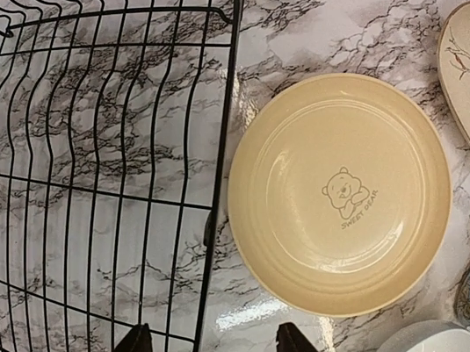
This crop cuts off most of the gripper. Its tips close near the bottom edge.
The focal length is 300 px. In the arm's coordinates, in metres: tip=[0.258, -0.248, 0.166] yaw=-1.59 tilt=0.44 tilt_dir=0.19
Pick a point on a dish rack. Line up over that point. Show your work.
Dish rack: pixel (79, 83)
Spot straight below the gripper: (232, 248)
Gap right in the image ≈ -0.147 m
Gap up in the image ≈ 0.159 m
Image right, in the arm's axes = (cos(yaw), sin(yaw)) = (cos(-1.59), sin(-1.59)) = (-0.019, -1.000)
Image up, in the arm's axes = (-sin(yaw), cos(yaw)) = (1.000, -0.019)
Move = gap right × image right + gap up × image up = -0.147 × (-0.019, -1.000) + 0.159 × (1.000, -0.019) = (0.162, 0.144) m
Goal = tip + move = (0.258, -0.248) + (0.162, 0.144) = (0.420, -0.104) m
Length of the move = √(0.162² + 0.144²) = 0.217 m
Already lined up (within 0.02 m)? 0.217 ≥ 0.02, so no
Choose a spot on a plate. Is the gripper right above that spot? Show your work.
Plate: pixel (341, 187)
Spot straight below the gripper: (232, 248)
Gap right in the image ≈ 0.095 m
Gap up in the image ≈ 0.051 m
Image right, in the arm's axes = (cos(yaw), sin(yaw)) = (cos(-1.59), sin(-1.59)) = (-0.019, -1.000)
Image up, in the arm's axes = (-sin(yaw), cos(yaw)) = (1.000, -0.019)
Move = gap right × image right + gap up × image up = 0.095 × (-0.019, -1.000) + 0.051 × (1.000, -0.019) = (0.049, -0.096) m
Goal = tip + move = (0.258, -0.248) + (0.049, -0.096) = (0.307, -0.344) m
Length of the move = √(0.049² + (-0.096)²) = 0.108 m
Lined up (within 0.02 m)? 0.108 ≥ 0.02, so no
